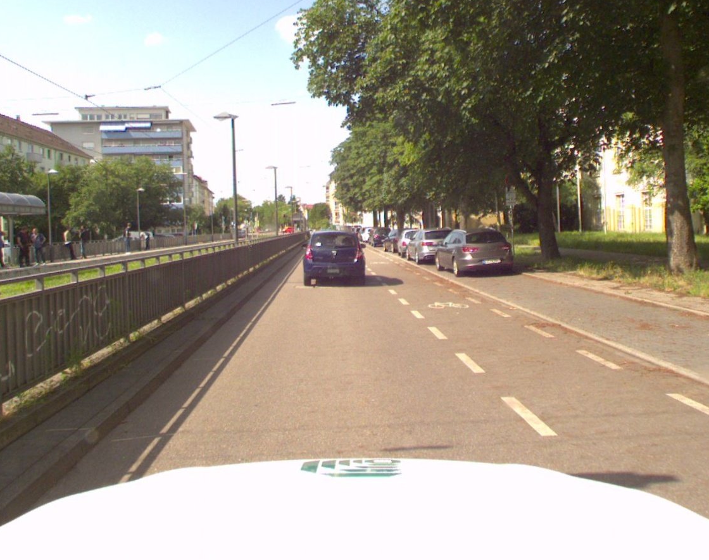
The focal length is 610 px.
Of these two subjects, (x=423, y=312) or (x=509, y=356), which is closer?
(x=509, y=356)

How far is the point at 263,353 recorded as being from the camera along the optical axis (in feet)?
25.5

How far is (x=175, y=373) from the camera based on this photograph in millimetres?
6766

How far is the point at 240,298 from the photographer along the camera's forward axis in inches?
508

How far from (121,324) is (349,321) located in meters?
4.26

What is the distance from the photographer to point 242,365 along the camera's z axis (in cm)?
715

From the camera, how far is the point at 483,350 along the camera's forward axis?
7.71m

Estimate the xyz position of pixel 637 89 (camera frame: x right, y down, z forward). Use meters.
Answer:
(6.45, -4.32, 13.85)

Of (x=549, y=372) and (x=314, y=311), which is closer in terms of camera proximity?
(x=549, y=372)

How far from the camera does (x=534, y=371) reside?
21.8 feet

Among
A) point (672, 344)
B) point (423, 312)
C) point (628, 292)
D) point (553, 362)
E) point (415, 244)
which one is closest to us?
point (553, 362)

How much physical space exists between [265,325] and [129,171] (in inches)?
2657

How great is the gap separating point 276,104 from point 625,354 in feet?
90.2

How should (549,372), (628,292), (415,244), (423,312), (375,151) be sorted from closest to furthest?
(549,372)
(423,312)
(628,292)
(415,244)
(375,151)

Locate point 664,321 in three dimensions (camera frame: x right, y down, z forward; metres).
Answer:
(4.61, 0.59, 9.35)

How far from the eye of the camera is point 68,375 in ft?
18.1

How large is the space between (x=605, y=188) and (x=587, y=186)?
1.65 metres

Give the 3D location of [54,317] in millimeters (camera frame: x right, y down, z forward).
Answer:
(-2603, 308, 5289)

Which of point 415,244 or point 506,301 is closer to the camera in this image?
point 506,301

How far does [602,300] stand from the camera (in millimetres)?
11923

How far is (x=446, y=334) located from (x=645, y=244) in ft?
70.2

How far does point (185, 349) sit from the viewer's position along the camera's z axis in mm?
7489

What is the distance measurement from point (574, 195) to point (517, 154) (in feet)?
110
